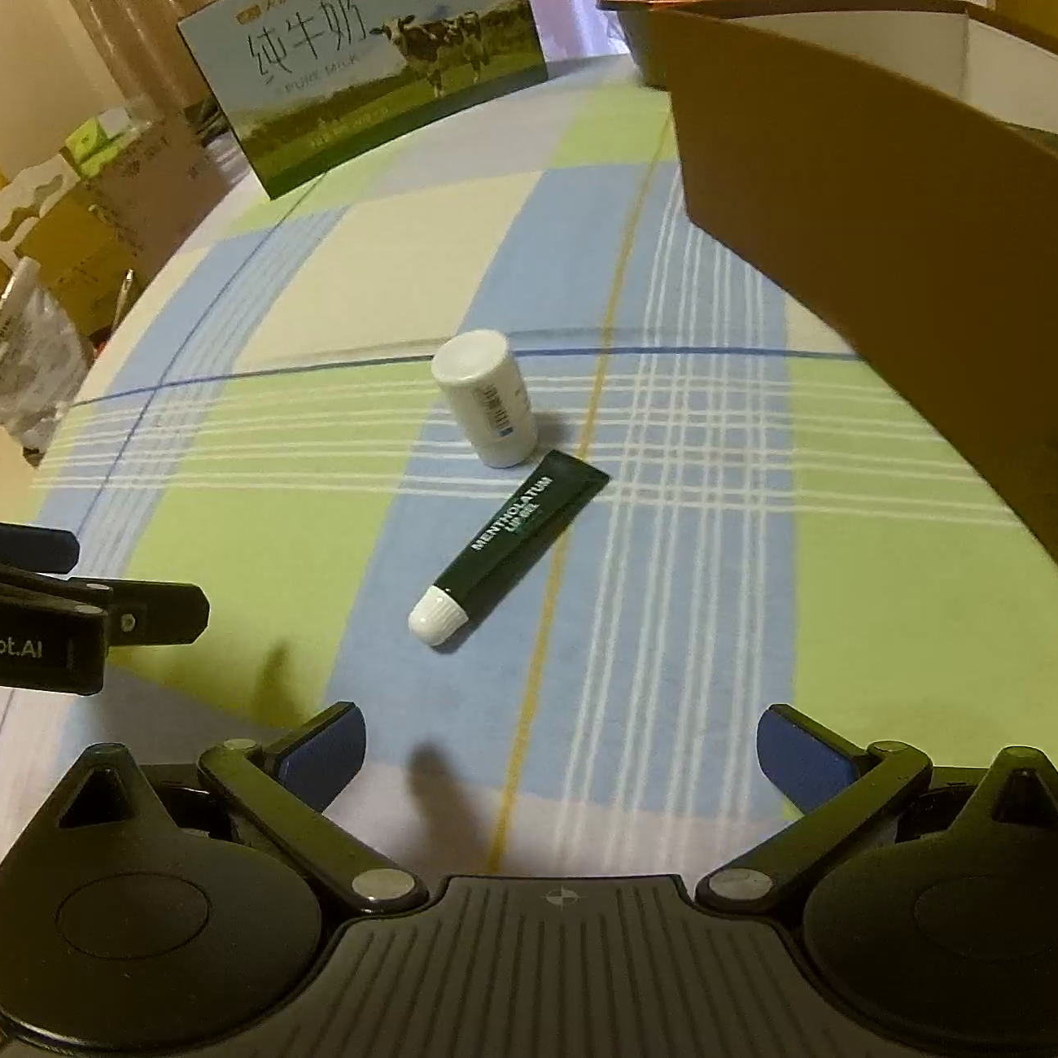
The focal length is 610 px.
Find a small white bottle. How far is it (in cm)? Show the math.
Location: (485, 397)
Edge pixels: (454, 417), (526, 384)
Size in pixels = sqrt((526 - 454)^2 + (417 - 384)^2) = 79 px
Actual size: about 2.7 cm
Distance from the camera = focal length * actual size / size in pixels = 610 * 2.7 / 79 = 20.8 cm
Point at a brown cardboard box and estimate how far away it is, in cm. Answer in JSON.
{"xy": [969, 309], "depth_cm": 14.2}
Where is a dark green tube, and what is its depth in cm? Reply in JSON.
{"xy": [511, 543], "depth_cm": 19.5}
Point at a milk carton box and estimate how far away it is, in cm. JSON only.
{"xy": [368, 82], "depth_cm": 36.4}
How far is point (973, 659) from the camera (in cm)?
15.0
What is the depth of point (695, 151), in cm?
22.6
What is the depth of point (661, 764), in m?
0.160
